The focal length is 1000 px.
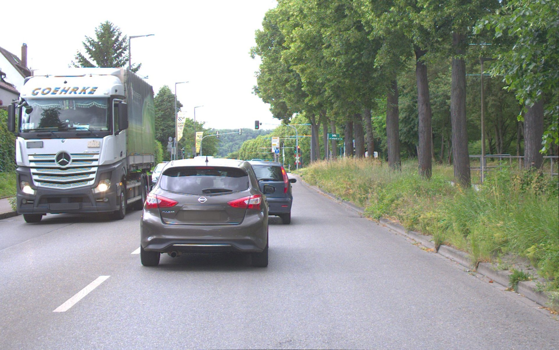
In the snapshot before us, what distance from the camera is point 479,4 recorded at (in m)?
19.8

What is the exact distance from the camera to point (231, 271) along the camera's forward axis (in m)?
13.5

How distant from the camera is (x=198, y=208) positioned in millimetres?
13085

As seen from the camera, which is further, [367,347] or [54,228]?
[54,228]

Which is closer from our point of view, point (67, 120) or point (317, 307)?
point (317, 307)

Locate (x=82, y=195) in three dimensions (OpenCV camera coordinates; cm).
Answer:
(-487, 59, 2488)

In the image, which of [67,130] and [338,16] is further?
[338,16]

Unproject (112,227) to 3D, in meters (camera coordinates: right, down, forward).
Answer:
(-3.68, 1.25, 22.27)

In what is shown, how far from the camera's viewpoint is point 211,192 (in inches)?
520

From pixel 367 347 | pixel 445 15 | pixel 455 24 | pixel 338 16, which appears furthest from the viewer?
pixel 338 16

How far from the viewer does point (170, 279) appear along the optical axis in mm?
12823

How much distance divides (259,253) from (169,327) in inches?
164

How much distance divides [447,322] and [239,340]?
7.49 ft

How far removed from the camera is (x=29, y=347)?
26.4ft

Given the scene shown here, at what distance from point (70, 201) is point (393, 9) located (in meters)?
9.23

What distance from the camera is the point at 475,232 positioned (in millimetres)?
16076

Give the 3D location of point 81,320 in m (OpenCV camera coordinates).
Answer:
(-1.83, 1.38, 9.31)

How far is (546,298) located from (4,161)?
37409mm

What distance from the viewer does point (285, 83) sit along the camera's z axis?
60157mm

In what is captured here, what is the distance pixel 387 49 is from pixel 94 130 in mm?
16122

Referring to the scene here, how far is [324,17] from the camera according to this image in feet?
121

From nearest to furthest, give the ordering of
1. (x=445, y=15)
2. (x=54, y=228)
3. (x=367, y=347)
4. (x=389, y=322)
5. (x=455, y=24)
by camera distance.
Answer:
(x=367, y=347)
(x=389, y=322)
(x=445, y=15)
(x=54, y=228)
(x=455, y=24)

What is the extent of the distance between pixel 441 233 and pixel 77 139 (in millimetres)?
11313
